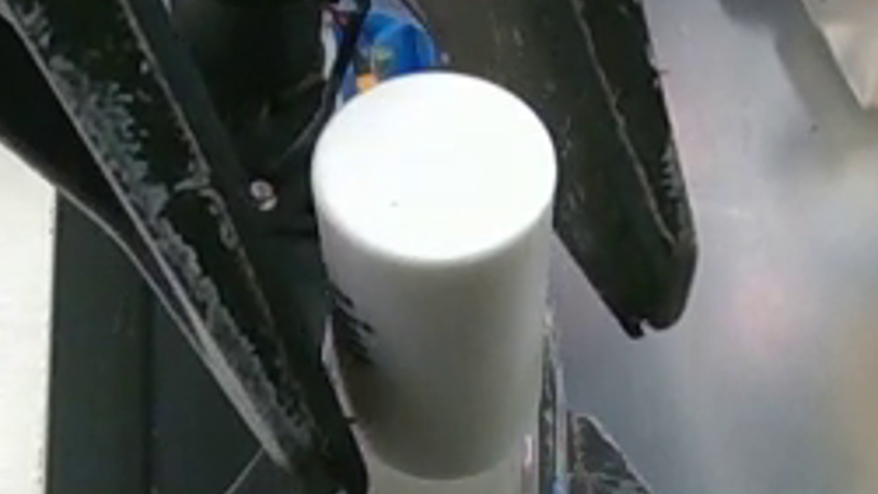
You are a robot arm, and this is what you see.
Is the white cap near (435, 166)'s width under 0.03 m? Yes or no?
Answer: Yes
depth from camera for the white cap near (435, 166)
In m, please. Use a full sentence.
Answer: The white cap near (435, 166) sits 0.096 m from the camera.
